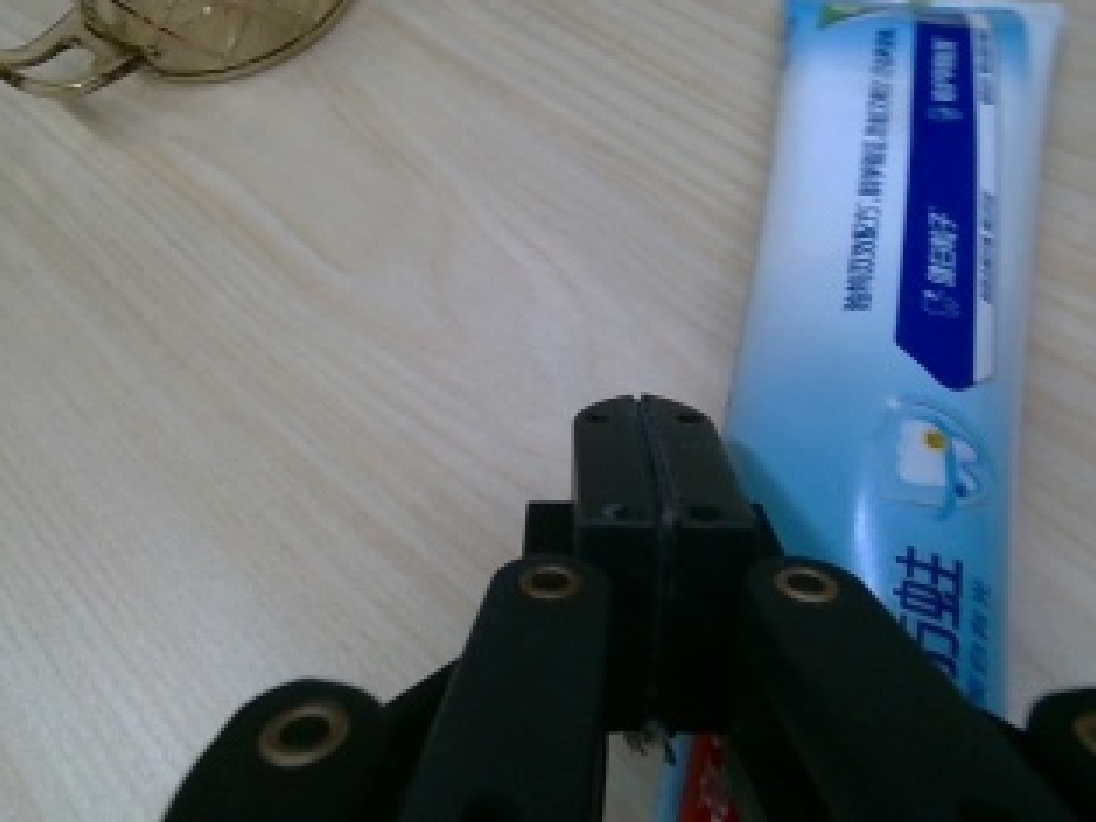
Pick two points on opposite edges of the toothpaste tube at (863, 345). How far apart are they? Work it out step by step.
Actual size ≈ 4.3 cm
Edges: (743, 335), (1019, 358)
Apparent size = √((1019 - 743)² + (358 - 335)²) = 277 px
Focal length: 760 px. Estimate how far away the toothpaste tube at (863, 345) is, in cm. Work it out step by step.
Distance from the camera = focal length × actual size / apparent size = 760 × 4.3 / 277 = 11.8 cm
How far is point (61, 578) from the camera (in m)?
0.134
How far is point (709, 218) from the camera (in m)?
0.155
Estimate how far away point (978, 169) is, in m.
0.129
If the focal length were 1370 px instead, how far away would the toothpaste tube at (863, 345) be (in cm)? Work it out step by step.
Distance from the camera = focal length × actual size / apparent size = 1370 × 4.3 / 277 = 21.3 cm
